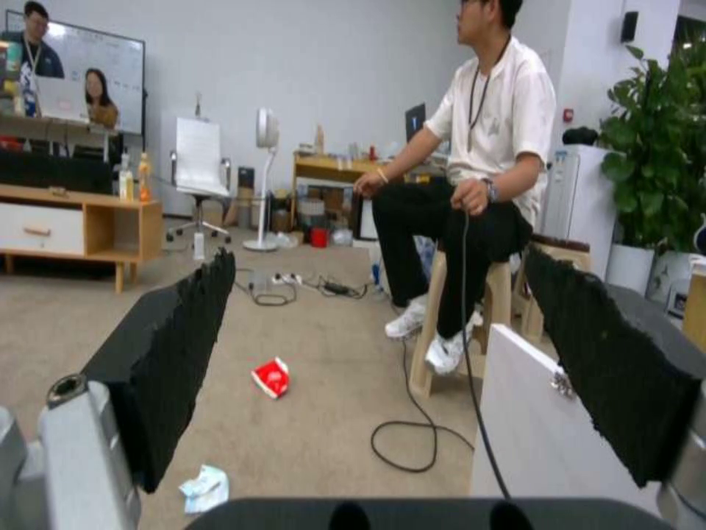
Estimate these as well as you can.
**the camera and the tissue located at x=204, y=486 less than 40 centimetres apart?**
No.

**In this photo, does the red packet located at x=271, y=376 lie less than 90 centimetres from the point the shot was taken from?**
No.

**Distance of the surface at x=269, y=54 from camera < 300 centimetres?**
No.

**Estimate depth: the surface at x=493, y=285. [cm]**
122

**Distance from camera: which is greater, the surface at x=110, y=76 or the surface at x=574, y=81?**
surface at x=110, y=76

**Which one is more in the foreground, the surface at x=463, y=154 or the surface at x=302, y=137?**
surface at x=463, y=154

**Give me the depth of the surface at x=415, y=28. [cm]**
510

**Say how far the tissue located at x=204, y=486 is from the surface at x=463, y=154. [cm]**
124

